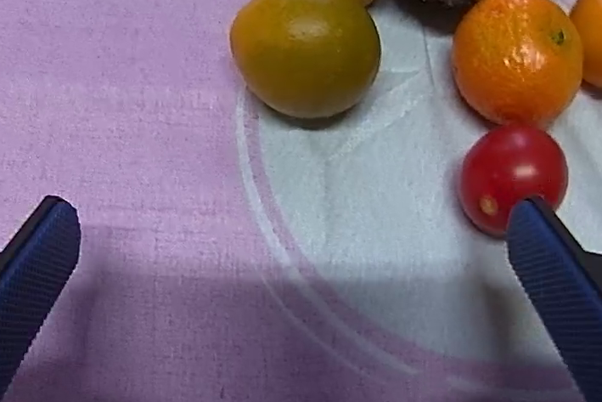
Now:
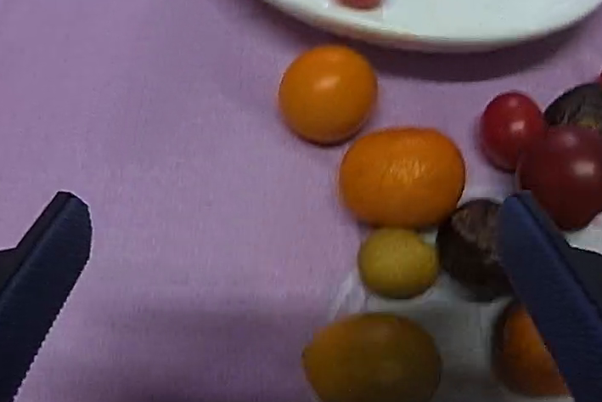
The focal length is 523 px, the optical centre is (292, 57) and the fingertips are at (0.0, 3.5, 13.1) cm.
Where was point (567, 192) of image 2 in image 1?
out of view
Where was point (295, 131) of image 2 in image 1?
out of view
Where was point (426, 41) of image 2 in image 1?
out of view
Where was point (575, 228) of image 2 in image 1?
out of view
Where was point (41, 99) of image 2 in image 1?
out of view
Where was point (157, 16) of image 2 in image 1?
out of view
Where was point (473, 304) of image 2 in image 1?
[420, 33]
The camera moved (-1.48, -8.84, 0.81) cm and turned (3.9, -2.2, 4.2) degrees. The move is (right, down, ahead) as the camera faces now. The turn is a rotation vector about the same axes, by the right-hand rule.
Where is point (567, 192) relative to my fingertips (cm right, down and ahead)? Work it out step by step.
Same point in image 1: out of view, so can't triangulate
Estimated depth ≈ 15.5 cm
Right of the camera ≈ 9.3 cm
Down from the camera ≈ 4.6 cm
From the fingertips = (right, down, depth) − fingertips = (9.3, 4.6, 15.5) − (0.0, 3.5, 13.1) = (9.3, 1.1, 2.4) cm
Would the fingertips close on that exact spot? no
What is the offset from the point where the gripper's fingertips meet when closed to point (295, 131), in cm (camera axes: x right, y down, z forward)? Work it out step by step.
Same point in image 1: out of view, so can't triangulate
Estimated depth ≈ 21.7 cm
Right of the camera = (x − centre x) × depth / focal length = (295 − 292) × 21.7 / 523 = 0.1 cm
Down from the camera = (y − centre y) × depth / focal length = (131 − 57) × 21.7 / 523 = 3.1 cm
From the fingertips = (right, down, depth) − fingertips = (0.1, 3.1, 21.7) − (0.0, 3.5, 13.1) = (0.1, -0.4, 8.6) cm
Would the fingertips close on that exact spot? no
